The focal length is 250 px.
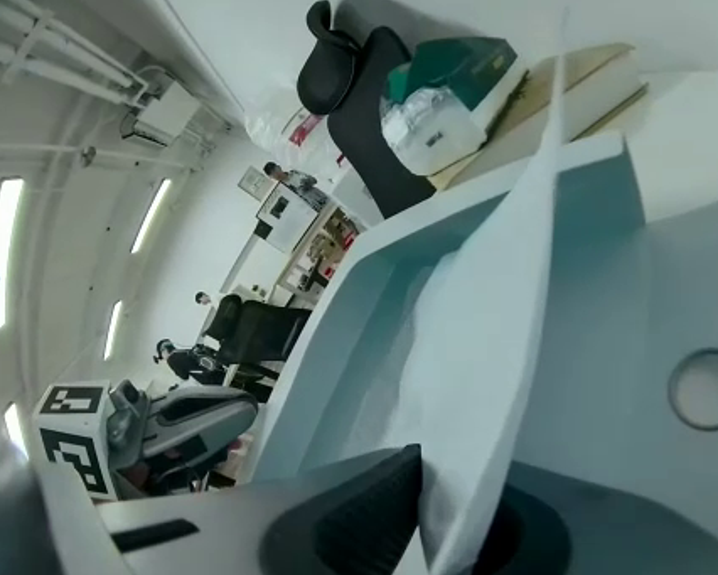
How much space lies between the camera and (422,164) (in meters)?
0.214

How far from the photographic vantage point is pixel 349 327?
202 mm

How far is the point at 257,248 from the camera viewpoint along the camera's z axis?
5962mm

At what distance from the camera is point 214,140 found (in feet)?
16.312

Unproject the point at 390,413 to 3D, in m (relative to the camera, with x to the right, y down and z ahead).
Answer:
(0.019, 0.086, 0.162)

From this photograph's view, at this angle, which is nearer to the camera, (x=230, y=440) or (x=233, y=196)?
(x=230, y=440)

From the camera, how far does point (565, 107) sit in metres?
0.139

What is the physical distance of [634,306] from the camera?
0.075 metres

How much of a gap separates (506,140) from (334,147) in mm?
1139

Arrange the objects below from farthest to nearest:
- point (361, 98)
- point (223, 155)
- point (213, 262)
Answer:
1. point (213, 262)
2. point (223, 155)
3. point (361, 98)

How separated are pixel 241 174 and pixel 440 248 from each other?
6301 millimetres

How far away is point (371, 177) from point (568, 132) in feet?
2.285

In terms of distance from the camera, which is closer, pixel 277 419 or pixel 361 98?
pixel 277 419

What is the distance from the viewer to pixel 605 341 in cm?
8.0

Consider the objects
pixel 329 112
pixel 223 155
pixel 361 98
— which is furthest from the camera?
pixel 223 155

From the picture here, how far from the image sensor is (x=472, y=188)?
0.123 metres

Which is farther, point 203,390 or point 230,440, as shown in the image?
point 203,390

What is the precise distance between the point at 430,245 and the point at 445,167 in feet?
0.311

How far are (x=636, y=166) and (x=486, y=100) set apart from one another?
0.118 metres

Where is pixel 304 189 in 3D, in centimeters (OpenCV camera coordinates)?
(-75.0, -129.8, 345.7)

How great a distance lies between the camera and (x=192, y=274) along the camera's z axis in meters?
5.758

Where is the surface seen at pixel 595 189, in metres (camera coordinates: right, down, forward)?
(0.095, -0.046, 0.077)

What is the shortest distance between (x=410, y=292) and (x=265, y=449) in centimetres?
16.3
